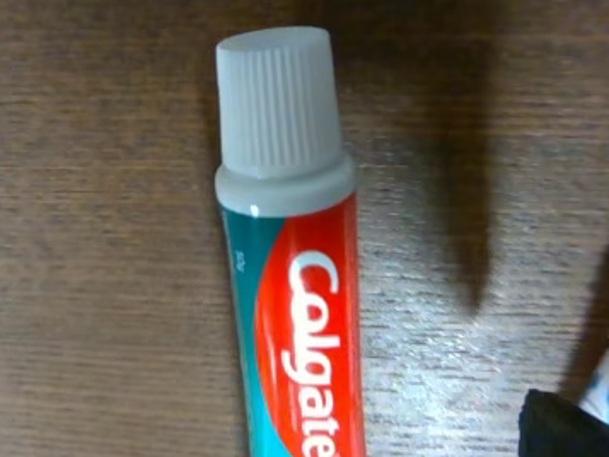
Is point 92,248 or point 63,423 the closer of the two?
point 92,248

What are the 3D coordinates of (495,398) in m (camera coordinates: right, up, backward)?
(0.040, -0.036, -0.125)

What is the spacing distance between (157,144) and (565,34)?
0.069 metres

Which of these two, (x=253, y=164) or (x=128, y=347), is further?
(x=128, y=347)

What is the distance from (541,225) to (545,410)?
3.3 centimetres

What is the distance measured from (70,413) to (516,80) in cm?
11.6

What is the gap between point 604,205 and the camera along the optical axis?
10.6 centimetres

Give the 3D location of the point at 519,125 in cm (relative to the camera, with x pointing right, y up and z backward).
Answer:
(3.6, 1.7, -9.9)

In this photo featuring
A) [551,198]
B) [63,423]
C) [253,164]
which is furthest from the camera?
[63,423]

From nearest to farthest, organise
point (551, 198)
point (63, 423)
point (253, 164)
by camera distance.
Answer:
point (253, 164) < point (551, 198) < point (63, 423)

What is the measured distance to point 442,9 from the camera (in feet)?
0.295

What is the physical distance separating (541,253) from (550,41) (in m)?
0.038

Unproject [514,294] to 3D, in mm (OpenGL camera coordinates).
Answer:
(40, -13, -114)

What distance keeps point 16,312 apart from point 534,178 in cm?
10.6

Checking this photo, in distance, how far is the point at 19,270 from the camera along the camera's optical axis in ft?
0.353

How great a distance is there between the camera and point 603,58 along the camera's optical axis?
95 millimetres

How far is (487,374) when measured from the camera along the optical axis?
0.122 metres

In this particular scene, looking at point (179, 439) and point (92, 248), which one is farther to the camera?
point (179, 439)

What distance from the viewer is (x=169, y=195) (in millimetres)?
102

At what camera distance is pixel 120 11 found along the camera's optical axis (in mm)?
87

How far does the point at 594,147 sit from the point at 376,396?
6.5cm

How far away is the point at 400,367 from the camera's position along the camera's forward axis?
121mm

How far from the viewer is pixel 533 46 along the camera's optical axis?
9.4 cm
